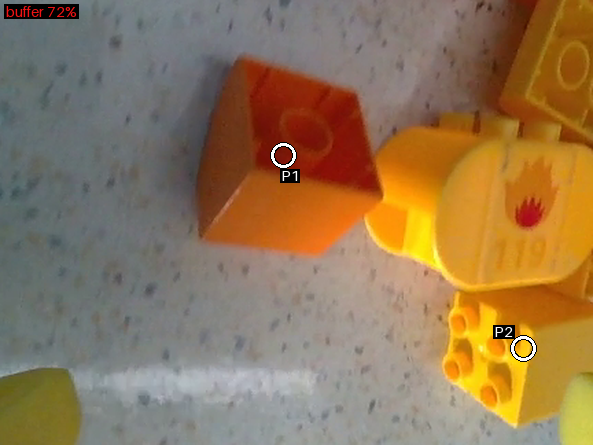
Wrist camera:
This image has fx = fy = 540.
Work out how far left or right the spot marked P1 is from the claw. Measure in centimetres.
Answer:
Left by 0.8 centimetres
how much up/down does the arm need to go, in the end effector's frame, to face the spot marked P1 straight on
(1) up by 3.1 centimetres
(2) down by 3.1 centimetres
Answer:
1
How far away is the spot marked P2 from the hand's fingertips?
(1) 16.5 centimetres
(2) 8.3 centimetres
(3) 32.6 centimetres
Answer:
2
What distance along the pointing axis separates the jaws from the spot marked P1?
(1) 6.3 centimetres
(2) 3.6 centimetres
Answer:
2
